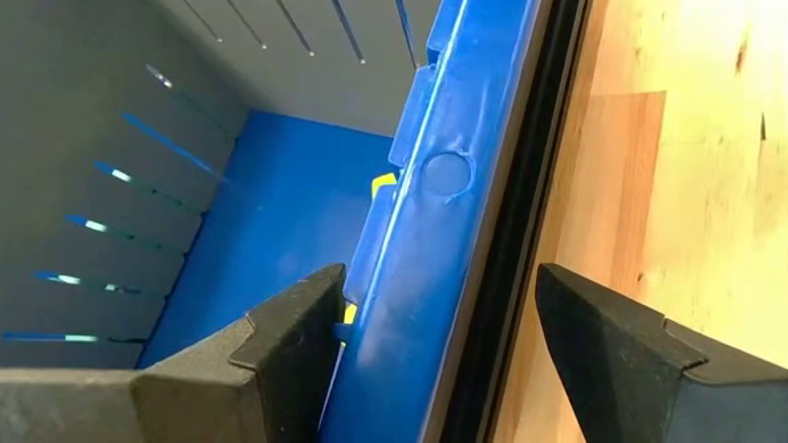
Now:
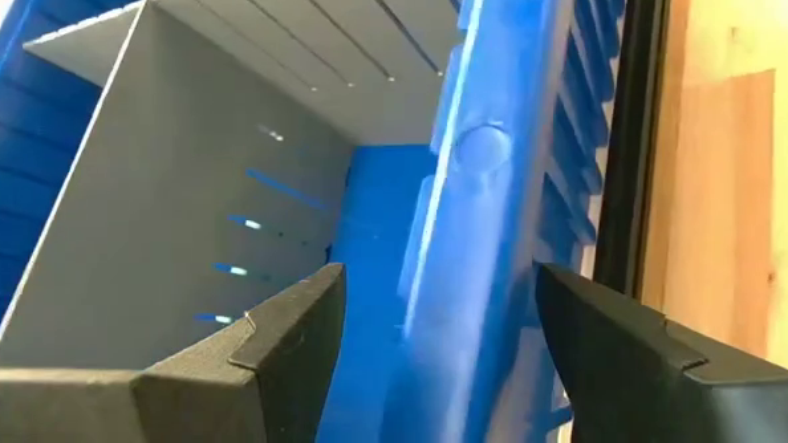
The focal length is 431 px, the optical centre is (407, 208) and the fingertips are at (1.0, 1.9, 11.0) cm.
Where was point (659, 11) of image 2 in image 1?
[580, 18]
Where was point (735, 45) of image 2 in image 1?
[638, 65]
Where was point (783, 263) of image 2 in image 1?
[651, 266]
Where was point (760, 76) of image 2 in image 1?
[654, 96]
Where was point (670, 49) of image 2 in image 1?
[583, 58]
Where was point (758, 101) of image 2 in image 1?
[648, 121]
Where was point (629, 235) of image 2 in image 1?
[524, 230]
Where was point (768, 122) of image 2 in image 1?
[655, 140]
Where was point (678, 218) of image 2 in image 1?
[569, 219]
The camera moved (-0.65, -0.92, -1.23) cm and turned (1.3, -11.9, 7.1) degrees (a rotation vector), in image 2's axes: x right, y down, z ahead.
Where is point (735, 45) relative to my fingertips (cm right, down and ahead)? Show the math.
Match in image 1: (638, 65)
Lens distortion: small
With the camera's turn undone = (638, 65) rotated by (-1.3, 11.9, -7.1) degrees = (744, 19)
Parallax in y = 19 - 45 = -26 px
Pixels from centre = 19 - 208 = -189 px
Depth = (focal length * move down - pixels from centre * move ahead) / parallax = (431 * (-0.92) - (-189) * (-1.23)) / (-26) = (-396.52 - 232.47) / (-26) = -628.99 / (-26) = 24.2 cm
Right of the camera ~ 18.7 cm
Down from the camera ~ -9.3 cm
Offset = (right, down, depth) - fingertips = (18.7, -9.3, 24.2) - (1.0, 1.9, 11.0) = (17.7, -11.2, 13.2) cm
Between the fingers? no
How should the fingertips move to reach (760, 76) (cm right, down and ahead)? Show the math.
Match in image 1: (654, 96)
Lens distortion: small
With the camera's turn undone = (654, 96) rotated by (-1.3, 11.9, -7.1) degrees = (770, 50)
Parallax in y = 50 - 76 = -26 px
Pixels from centre = 50 - 208 = -158 px
Depth = (focal length * move down - pixels from centre * move ahead) / parallax = (431 * (-0.92) - (-158) * (-1.23)) / (-26) = (-396.52 - 194.34) / (-26) = -590.86 / (-26) = 22.7 cm
Right of the camera ~ 18.9 cm
Down from the camera ~ -7.1 cm
Offset = (right, down, depth) - fingertips = (18.9, -7.1, 22.7) - (1.0, 1.9, 11.0) = (17.9, -9.0, 11.7) cm
Between the fingers? no
